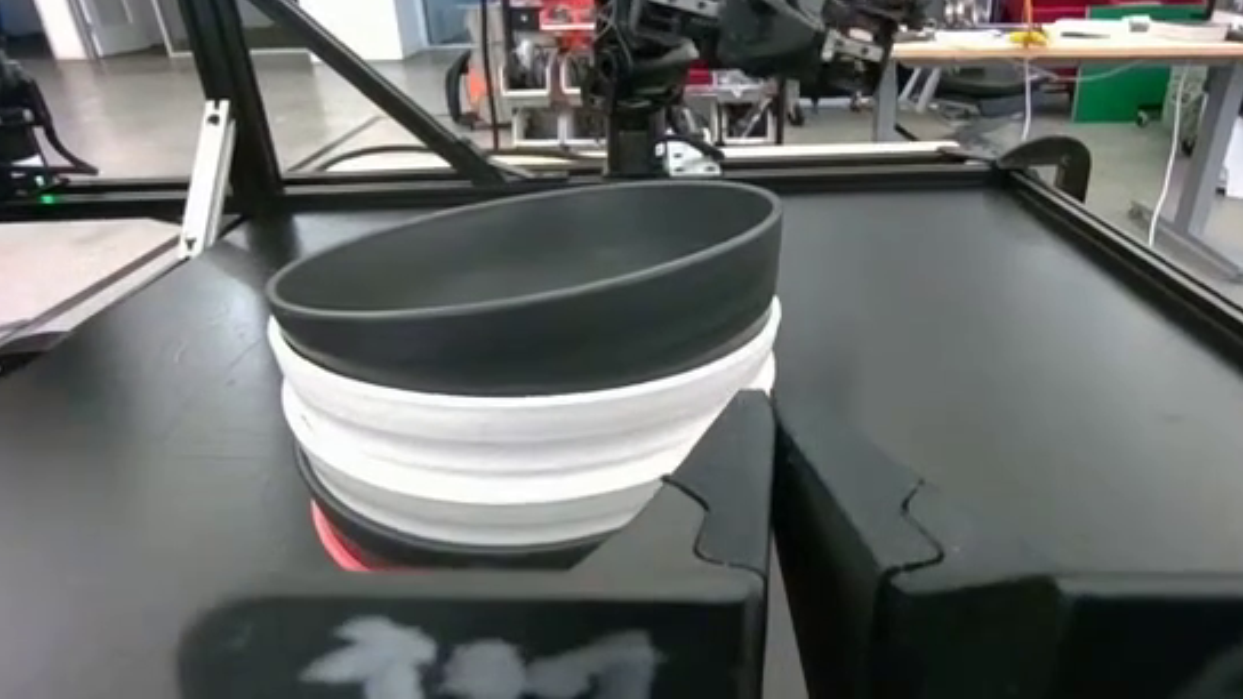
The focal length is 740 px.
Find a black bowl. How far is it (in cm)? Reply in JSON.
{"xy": [586, 325], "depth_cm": 16.7}
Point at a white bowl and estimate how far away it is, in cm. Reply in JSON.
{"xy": [490, 471], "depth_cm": 17.2}
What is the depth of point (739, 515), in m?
0.067
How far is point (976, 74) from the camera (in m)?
3.050
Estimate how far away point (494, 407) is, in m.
0.164
